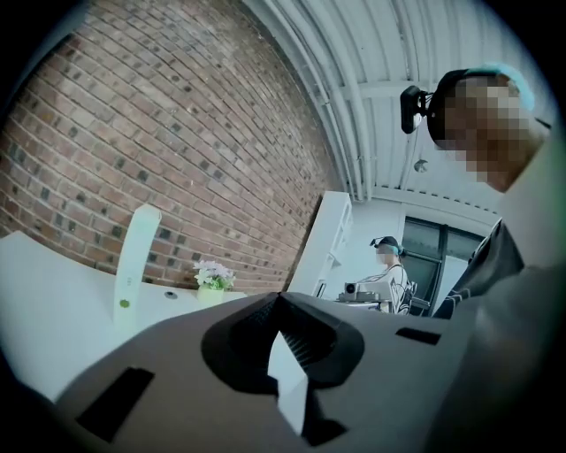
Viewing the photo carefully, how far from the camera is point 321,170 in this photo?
1.43 m

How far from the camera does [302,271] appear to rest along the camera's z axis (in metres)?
1.26

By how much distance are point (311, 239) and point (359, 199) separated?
1.62 meters

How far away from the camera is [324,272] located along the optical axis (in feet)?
4.11

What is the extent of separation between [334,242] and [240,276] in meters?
0.92

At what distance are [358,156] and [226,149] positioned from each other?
1.69 m

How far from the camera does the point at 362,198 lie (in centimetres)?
224.1

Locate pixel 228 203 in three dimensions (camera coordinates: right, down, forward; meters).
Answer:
(-0.282, -0.123, 0.684)

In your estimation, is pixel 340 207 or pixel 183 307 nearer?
pixel 183 307

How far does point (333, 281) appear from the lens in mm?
2038

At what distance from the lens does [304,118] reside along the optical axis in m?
1.00

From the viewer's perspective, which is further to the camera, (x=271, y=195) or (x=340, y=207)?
(x=340, y=207)

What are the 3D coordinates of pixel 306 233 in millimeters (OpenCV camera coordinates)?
(278, 70, 1449)

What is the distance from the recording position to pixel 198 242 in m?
0.60

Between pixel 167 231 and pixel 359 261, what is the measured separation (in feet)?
7.96

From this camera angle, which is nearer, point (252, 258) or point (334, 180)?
point (252, 258)

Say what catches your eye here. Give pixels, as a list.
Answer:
- ribbed ceiling (354, 89)

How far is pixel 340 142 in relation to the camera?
1.37 meters
